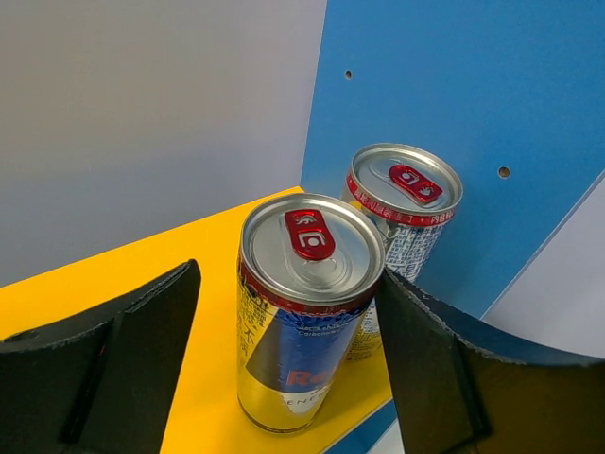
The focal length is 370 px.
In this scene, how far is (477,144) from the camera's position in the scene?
199mm

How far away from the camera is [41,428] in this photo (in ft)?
0.21

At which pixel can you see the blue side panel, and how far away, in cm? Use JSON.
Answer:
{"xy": [454, 76], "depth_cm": 19.7}

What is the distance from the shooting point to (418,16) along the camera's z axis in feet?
0.66

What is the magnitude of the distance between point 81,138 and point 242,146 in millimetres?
151

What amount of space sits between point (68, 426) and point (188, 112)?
1.030ft

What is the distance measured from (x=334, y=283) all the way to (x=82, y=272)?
220 millimetres

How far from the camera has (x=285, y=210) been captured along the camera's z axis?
0.450 ft

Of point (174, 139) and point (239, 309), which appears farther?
point (174, 139)

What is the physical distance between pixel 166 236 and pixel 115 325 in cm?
22.1

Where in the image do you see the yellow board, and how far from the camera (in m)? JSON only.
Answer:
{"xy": [142, 274], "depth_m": 0.266}

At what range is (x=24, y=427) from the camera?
6.0cm

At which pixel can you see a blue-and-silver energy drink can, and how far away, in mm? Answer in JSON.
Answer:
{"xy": [302, 323], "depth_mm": 119}

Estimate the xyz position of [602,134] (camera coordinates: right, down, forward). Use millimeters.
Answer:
(125, -39, 152)

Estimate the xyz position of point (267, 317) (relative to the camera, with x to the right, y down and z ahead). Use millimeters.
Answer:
(-11, 29, 123)

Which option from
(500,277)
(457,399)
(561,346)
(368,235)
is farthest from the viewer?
(561,346)

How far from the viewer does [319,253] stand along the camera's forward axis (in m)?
0.12

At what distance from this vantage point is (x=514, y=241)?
20.1cm

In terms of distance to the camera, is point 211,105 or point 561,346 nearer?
point 211,105

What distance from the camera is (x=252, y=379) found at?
16.5 centimetres
